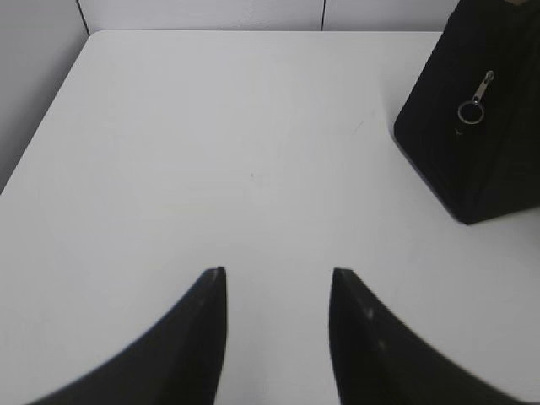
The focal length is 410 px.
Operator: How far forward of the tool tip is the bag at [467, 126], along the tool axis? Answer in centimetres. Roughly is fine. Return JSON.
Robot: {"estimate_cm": 29}
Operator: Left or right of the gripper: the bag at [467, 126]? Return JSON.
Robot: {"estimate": "right"}
